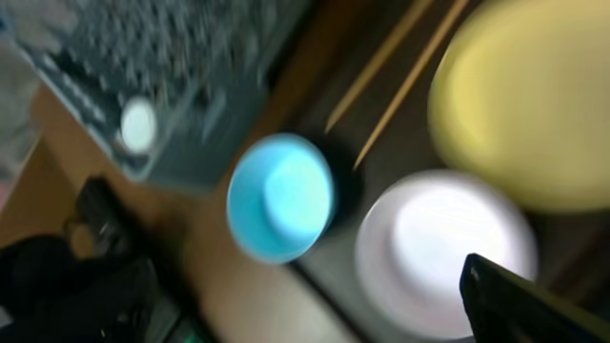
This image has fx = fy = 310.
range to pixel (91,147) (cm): 55.5
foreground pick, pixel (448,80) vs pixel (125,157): pixel (448,80)
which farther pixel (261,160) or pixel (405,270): pixel (261,160)
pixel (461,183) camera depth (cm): 24.0
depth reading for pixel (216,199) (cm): 40.9
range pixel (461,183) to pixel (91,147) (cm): 59.7
